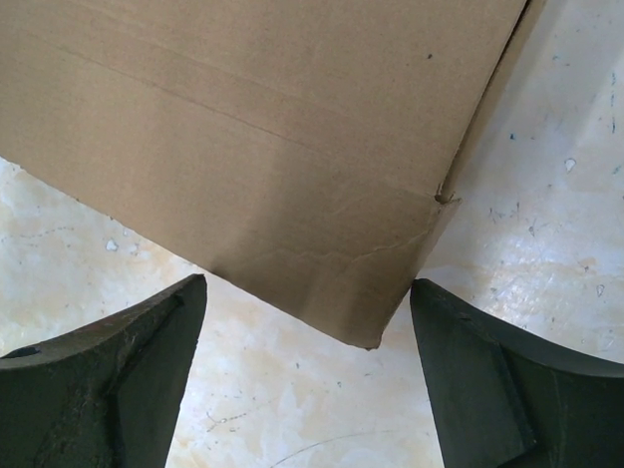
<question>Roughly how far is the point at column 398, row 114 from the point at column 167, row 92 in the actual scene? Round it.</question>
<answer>I get 0.09 m.</answer>
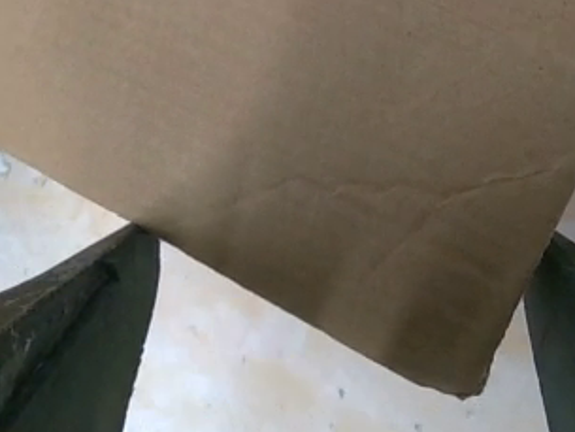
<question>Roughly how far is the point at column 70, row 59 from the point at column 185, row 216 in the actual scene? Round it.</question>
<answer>I get 0.04 m.</answer>
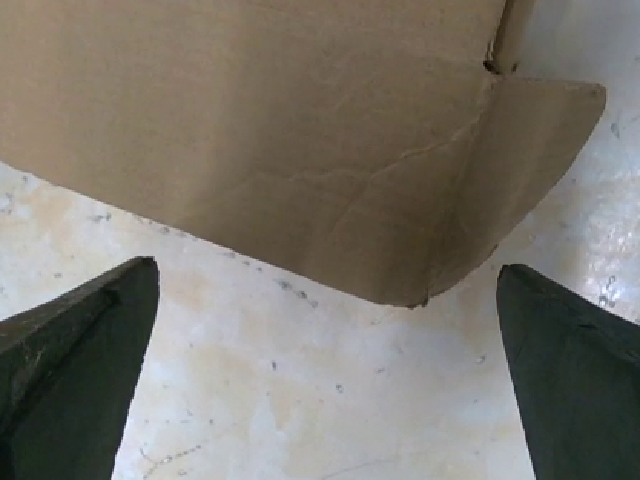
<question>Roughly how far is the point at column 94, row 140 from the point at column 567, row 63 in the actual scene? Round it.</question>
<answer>I get 0.13 m.</answer>
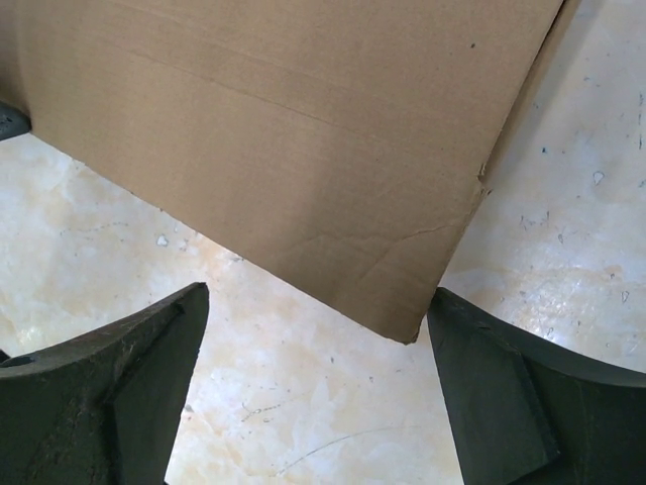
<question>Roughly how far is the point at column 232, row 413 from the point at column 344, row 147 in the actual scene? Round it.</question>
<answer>I get 0.20 m.</answer>
